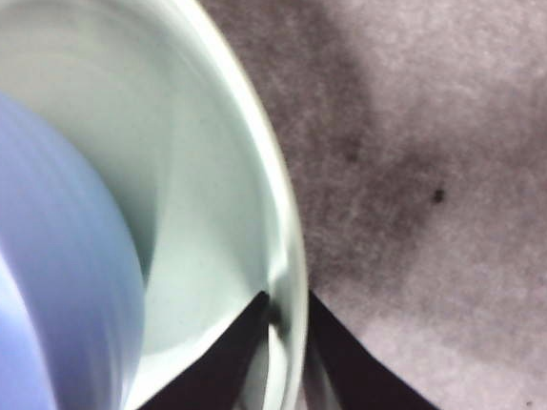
Quick one: the plate @ x=219, y=185 nearer the lens than the point at x=360, y=371? (yes/no)
No.
does the bowl @ x=38, y=290 exceed 50mm in distance from the camera
(yes/no)
Yes.
For this image, determine the depth of the point at x=351, y=88. Report lengths in mm. No need to be exact. Digits only.
110
